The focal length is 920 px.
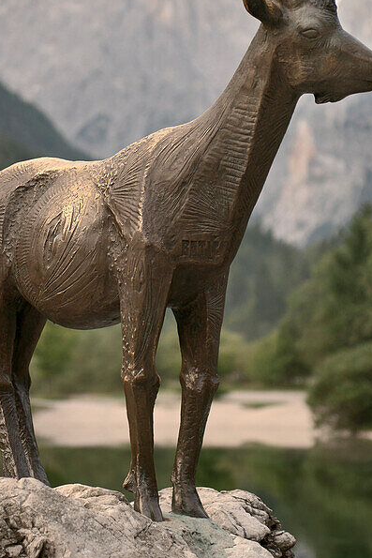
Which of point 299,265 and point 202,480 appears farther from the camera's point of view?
point 299,265

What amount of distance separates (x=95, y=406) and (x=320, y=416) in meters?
11.3

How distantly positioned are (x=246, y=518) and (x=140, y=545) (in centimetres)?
135

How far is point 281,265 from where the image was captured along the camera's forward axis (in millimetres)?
79310

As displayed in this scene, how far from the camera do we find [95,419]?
32.4 m

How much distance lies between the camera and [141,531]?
5.10m

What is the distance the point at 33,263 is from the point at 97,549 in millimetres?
1785

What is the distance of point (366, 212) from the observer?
113ft

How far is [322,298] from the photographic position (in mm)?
35714

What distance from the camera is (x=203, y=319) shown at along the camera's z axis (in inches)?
225

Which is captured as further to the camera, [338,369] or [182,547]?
[338,369]

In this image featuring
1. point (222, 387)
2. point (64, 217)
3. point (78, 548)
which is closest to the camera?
point (78, 548)

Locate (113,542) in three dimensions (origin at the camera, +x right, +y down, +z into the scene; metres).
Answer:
(-0.37, 1.34, 4.85)

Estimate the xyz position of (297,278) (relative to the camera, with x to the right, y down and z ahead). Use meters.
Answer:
(8.55, -0.10, 71.38)

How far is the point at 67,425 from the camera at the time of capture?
103 ft

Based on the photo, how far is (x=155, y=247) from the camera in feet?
16.8

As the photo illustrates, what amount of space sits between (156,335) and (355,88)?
176 cm

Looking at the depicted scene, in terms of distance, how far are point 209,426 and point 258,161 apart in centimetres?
2616

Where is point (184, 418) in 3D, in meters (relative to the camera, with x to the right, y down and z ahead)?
(-0.01, 0.87, 5.90)

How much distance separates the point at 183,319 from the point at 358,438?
71.0 feet

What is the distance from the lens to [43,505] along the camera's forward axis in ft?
15.4

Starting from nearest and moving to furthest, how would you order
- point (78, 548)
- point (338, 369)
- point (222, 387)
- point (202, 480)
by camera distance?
point (78, 548), point (202, 480), point (338, 369), point (222, 387)

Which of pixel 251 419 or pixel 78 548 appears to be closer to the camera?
pixel 78 548
